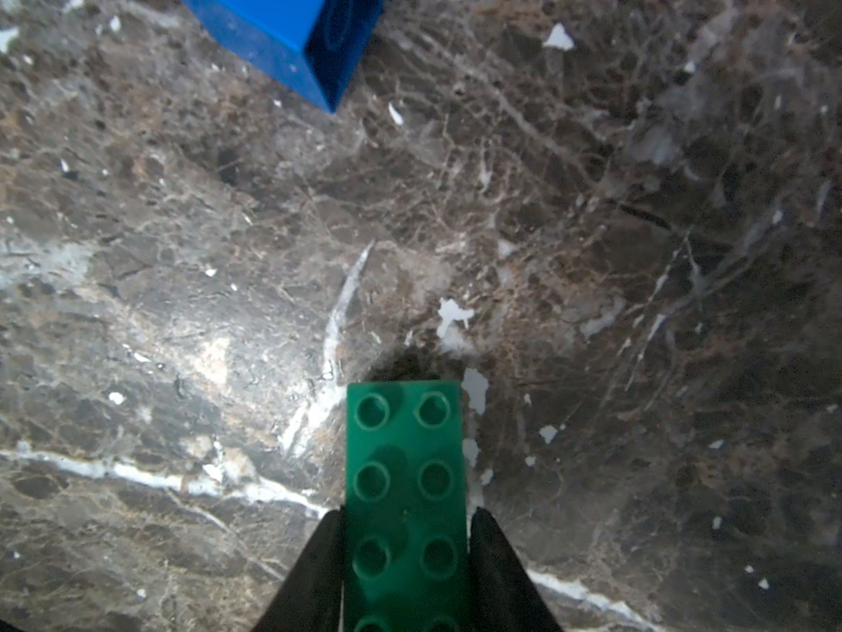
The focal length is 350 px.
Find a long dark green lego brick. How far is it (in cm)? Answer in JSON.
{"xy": [406, 527], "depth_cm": 8.6}
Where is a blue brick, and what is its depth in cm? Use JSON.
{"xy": [300, 40], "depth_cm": 7.4}
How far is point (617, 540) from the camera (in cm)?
12.5
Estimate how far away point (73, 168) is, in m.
0.11
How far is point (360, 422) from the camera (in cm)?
9.2
